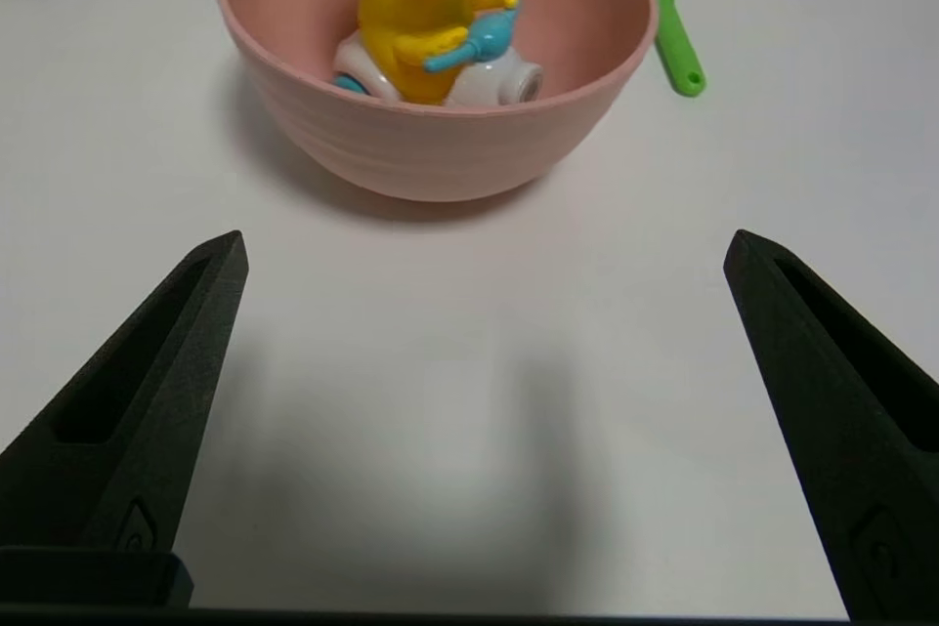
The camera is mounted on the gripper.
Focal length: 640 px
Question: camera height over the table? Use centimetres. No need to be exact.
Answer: The camera is at 19 cm.

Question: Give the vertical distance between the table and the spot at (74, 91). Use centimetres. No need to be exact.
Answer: It's 0 cm up.

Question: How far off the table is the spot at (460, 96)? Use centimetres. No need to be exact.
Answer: Its height is 4 cm.

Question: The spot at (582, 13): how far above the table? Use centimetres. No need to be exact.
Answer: It's 5 cm up.

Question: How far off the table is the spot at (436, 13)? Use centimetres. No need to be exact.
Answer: It's 7 cm up.

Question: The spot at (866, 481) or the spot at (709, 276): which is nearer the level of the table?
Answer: The spot at (709, 276) is lower.

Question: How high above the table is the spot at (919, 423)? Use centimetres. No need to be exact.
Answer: It's 12 cm up.

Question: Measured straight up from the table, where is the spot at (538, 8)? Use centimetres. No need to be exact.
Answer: It's 4 cm up.

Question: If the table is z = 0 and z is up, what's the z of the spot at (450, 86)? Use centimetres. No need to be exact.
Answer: Its height is 4 cm.

